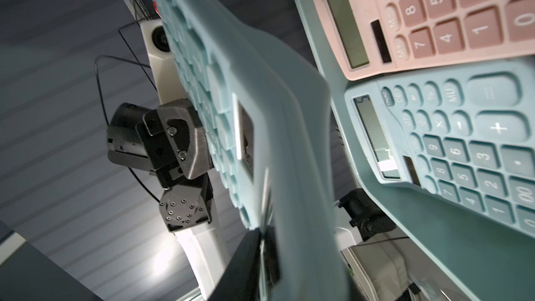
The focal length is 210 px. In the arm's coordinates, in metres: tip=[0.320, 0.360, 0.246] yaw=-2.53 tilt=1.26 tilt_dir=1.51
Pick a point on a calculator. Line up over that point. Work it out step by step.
Calculator: at (422, 3)
Going straight down, the gripper lands at: (524, 102)
Gap right in the picture ≈ -0.074 m
Gap up in the picture ≈ -0.002 m
Picture right, in the arm's axes = (cos(yaw), sin(yaw)) = (cos(-2.53), sin(-2.53)) = (-0.819, -0.574)
Picture up, in the arm's axes = (-sin(yaw), cos(yaw)) = (0.574, -0.819)
Move = gap right × picture right + gap up × picture up = -0.074 × (-0.819, -0.574) + (-0.002) × (0.574, -0.819) = (0.059, 0.044) m
Target = tip + move = (0.320, 0.360) + (0.059, 0.044) = (0.379, 0.404) m
Distance to move = √(0.059² + 0.044²) = 0.074 m
Lined up before moving (within 0.02 m)? 0.074 ≥ 0.02, so no
